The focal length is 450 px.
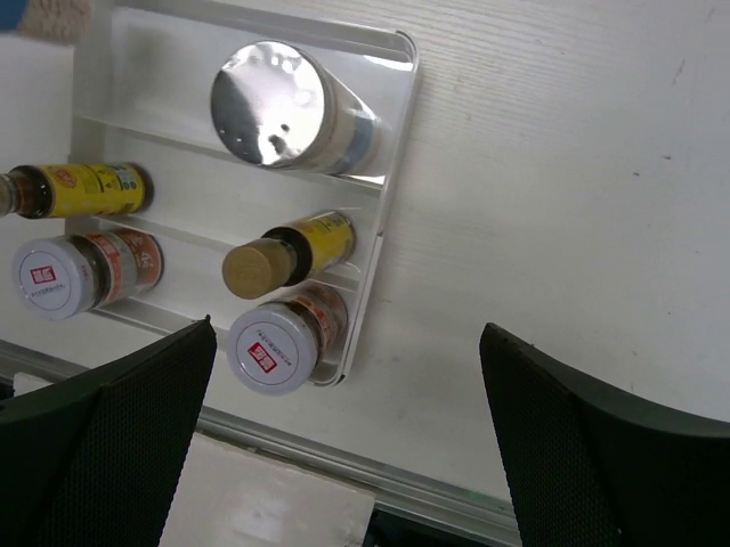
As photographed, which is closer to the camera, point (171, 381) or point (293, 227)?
point (171, 381)

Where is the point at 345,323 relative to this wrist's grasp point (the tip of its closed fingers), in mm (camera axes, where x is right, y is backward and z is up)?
(-11, -222, -19)

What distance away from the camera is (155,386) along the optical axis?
10.7 cm

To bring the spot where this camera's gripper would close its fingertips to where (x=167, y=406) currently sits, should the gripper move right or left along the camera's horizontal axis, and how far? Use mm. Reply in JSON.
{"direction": "left", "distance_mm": 44}

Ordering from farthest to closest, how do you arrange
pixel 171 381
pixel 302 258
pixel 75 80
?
pixel 75 80
pixel 302 258
pixel 171 381

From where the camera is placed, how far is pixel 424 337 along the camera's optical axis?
1.252 ft

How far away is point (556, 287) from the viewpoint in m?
0.35

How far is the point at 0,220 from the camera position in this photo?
441mm

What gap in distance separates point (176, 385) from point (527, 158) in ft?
0.98

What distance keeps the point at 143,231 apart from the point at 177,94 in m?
0.12

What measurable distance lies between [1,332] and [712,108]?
2.212 ft

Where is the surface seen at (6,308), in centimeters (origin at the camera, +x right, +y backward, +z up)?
(-37.9, -46.6, -3.0)

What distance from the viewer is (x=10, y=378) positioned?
1.603 feet

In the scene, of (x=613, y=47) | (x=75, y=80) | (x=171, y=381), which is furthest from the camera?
(x=75, y=80)

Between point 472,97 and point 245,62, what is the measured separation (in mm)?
188

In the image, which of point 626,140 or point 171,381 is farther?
point 626,140

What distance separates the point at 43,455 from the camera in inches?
2.78

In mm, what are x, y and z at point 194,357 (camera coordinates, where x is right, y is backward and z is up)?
(-51, -132, -23)

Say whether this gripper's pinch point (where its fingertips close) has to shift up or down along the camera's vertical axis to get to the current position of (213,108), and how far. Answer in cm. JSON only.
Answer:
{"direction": "up", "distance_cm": 9.9}

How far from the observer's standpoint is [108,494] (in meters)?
0.09

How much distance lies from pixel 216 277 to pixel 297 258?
170 mm

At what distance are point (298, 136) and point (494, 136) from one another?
0.606ft

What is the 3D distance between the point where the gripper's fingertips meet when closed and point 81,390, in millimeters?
80

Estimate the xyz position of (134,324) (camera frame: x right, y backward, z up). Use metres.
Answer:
(-0.206, -0.394, -0.039)

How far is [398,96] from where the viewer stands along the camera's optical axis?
1.103ft

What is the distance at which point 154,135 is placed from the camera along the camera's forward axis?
14.82 inches

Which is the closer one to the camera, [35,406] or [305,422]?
[35,406]
